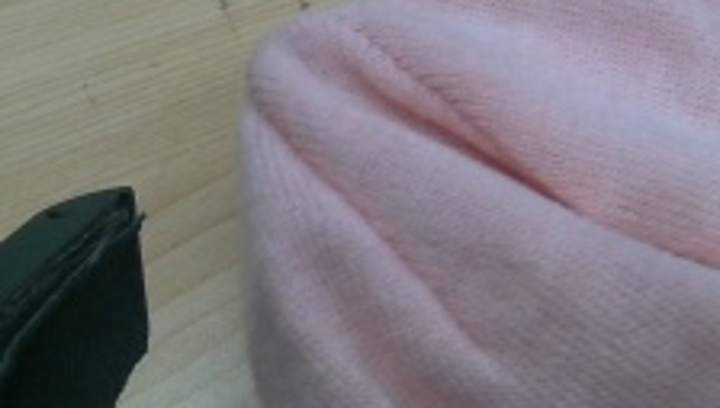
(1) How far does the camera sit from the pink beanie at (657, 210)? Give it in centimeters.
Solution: Roughly 10.8 centimeters from the viewpoint.
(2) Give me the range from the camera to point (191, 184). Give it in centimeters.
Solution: The depth is 17.2 centimeters.
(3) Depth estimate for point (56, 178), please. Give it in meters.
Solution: Point (56, 178) sits about 0.175 meters away.
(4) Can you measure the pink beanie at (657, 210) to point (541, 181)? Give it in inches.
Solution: 0.9 inches or so.
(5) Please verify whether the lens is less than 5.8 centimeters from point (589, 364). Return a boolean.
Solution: False
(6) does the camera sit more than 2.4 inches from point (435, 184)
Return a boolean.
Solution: True
